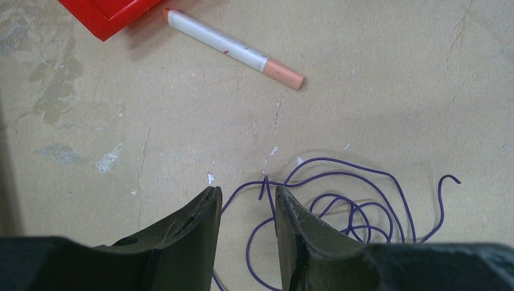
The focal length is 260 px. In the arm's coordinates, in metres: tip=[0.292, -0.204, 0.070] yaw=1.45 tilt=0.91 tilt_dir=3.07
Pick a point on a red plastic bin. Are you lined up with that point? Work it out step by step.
Red plastic bin: pixel (104, 15)
Going straight down, the gripper lands at: (255, 185)
Offset right in the image ≈ -0.102 m
Offset up in the image ≈ 0.118 m
Image right, in the arm's axes = (cos(yaw), sin(yaw)) = (cos(1.45), sin(1.45)) = (0.121, 0.993)
Image up, in the arm's axes = (-sin(yaw), cos(yaw)) = (-0.993, 0.121)
Move = offset right * image right + offset up * image up = -0.102 * (0.121, 0.993) + 0.118 * (-0.993, 0.121) = (-0.130, -0.087) m
Target = tip + move = (0.292, -0.204) + (-0.130, -0.087) = (0.162, -0.291) m
Distance to move = sqrt((-0.130)^2 + (-0.087)^2) = 0.156 m
Lined up (within 0.02 m)? 0.156 >= 0.02, so no
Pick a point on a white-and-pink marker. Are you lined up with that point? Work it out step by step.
White-and-pink marker: pixel (218, 40)
Going straight down, the gripper lands at: (255, 185)
Offset right in the image ≈ -0.028 m
Offset up in the image ≈ 0.111 m
Image right, in the arm's axes = (cos(yaw), sin(yaw)) = (cos(1.45), sin(1.45)) = (0.121, 0.993)
Image up, in the arm's axes = (-sin(yaw), cos(yaw)) = (-0.993, 0.121)
Move = offset right * image right + offset up * image up = -0.028 * (0.121, 0.993) + 0.111 * (-0.993, 0.121) = (-0.114, -0.014) m
Target = tip + move = (0.292, -0.204) + (-0.114, -0.014) = (0.178, -0.218) m
Distance to move = sqrt((-0.114)^2 + (-0.014)^2) = 0.115 m
Lined up (within 0.02 m)? 0.115 >= 0.02, so no
